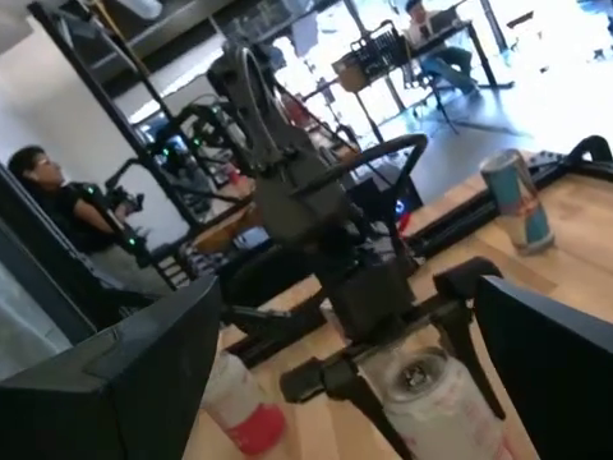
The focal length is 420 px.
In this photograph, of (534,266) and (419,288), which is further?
(419,288)

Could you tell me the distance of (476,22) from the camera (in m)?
3.884

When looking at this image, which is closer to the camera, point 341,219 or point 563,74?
point 341,219

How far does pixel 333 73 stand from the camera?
157.25 inches

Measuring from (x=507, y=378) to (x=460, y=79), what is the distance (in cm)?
451.8

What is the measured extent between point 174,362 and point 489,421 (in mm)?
264

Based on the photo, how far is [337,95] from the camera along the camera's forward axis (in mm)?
4089

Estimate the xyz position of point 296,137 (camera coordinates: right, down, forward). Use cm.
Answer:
(-0.7, -6.6, 29.7)

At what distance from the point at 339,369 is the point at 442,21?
433.2 cm

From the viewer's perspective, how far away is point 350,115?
4151 millimetres

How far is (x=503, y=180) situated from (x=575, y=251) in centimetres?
12.4

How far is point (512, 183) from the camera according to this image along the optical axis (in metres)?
0.505

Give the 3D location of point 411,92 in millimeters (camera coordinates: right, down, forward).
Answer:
(1059, -1375, 4134)

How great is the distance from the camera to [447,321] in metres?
0.296

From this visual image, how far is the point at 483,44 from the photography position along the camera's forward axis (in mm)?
3943

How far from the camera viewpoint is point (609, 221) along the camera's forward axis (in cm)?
50.8

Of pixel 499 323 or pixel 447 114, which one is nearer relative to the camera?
pixel 499 323

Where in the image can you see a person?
(47,192)
